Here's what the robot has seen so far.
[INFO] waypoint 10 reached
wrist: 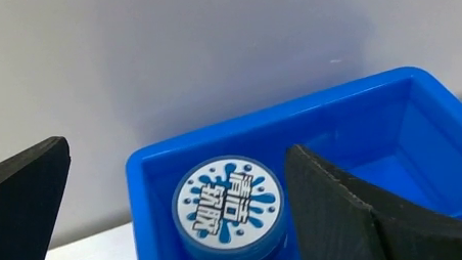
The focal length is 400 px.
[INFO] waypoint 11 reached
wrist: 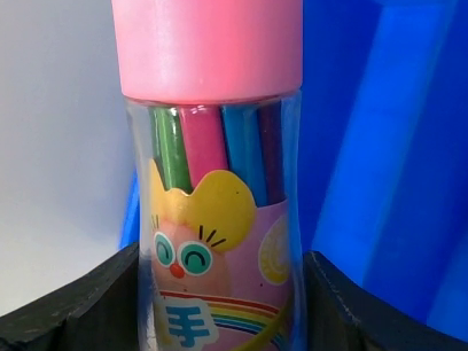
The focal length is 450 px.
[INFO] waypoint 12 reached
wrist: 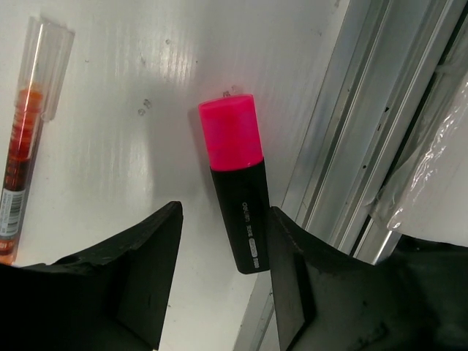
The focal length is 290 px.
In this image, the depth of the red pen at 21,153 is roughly 14cm.
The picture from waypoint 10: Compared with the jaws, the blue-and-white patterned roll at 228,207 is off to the right.
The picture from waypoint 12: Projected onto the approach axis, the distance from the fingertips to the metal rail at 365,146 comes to 4cm.
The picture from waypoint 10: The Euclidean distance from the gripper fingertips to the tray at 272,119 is 11cm.
